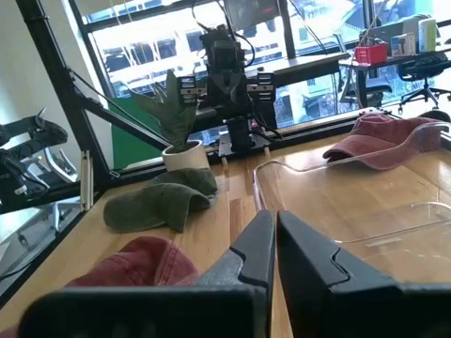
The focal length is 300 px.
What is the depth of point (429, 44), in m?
2.440
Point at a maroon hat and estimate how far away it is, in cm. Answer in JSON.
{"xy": [381, 132], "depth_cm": 57.5}
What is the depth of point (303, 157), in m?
0.687
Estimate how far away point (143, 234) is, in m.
0.514
